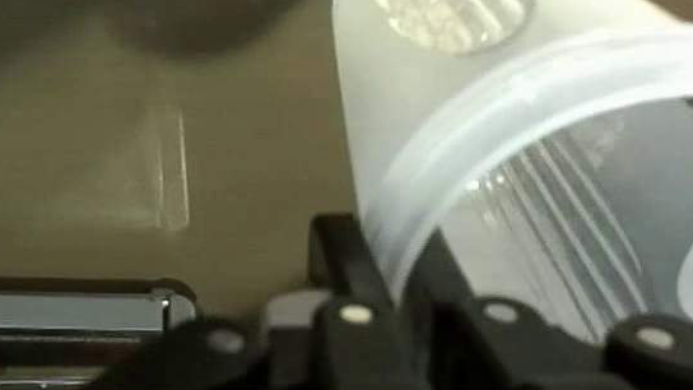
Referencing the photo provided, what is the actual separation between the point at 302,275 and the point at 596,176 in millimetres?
458

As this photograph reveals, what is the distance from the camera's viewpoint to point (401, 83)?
0.182 metres

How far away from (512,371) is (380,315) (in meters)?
0.022

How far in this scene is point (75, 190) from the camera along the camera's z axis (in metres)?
0.584

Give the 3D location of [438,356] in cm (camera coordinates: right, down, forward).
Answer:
(1.3, 2.4, 14.1)

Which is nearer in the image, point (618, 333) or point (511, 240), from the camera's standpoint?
point (618, 333)

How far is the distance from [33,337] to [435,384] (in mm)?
494

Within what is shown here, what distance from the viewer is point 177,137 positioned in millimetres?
569

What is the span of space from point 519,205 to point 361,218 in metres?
0.074

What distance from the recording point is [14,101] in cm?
53.1

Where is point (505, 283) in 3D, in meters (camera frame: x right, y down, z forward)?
(0.034, 0.020, 0.215)

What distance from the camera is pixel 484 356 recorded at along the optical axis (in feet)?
0.402

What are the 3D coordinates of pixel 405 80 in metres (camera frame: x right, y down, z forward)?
(0.011, -0.022, 0.181)

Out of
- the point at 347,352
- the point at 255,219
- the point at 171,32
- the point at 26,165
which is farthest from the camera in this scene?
the point at 255,219

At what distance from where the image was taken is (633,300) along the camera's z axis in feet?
0.671

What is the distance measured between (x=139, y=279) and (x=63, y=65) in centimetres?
18.3

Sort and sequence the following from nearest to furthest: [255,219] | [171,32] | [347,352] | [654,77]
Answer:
[347,352] → [654,77] → [171,32] → [255,219]

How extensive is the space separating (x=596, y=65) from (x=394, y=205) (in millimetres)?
37

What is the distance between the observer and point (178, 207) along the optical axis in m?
0.606

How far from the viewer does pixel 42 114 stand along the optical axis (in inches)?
21.27

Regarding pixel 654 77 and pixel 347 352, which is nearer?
pixel 347 352

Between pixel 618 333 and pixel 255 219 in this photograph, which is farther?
pixel 255 219

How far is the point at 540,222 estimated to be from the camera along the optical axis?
0.225 metres
